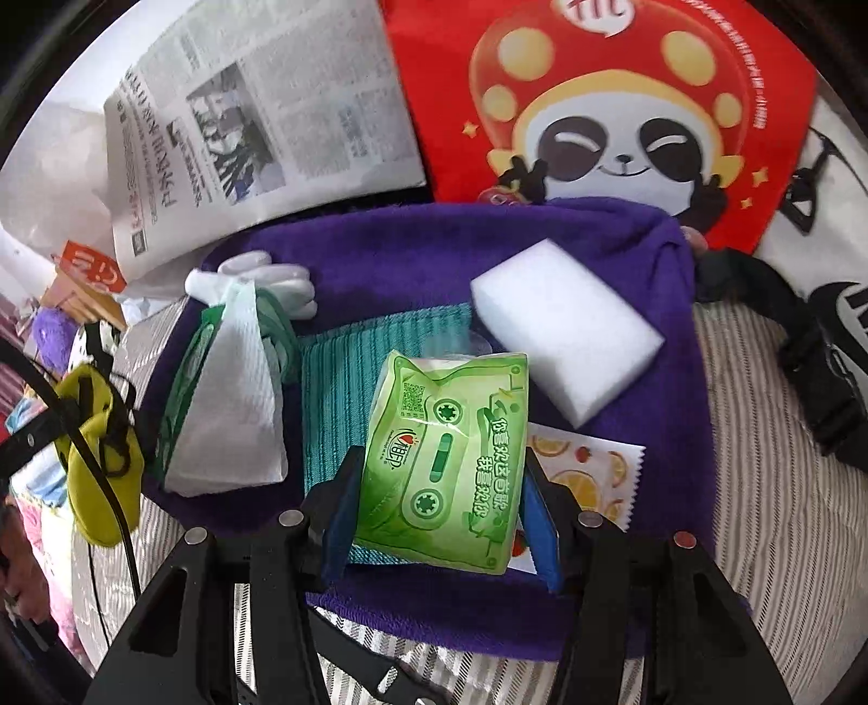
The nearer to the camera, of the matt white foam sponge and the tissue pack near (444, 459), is the tissue pack.
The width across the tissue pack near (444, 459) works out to 0.051 m.
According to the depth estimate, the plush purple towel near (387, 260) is 0.205 m from the camera.
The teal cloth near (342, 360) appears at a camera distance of 0.158 m.
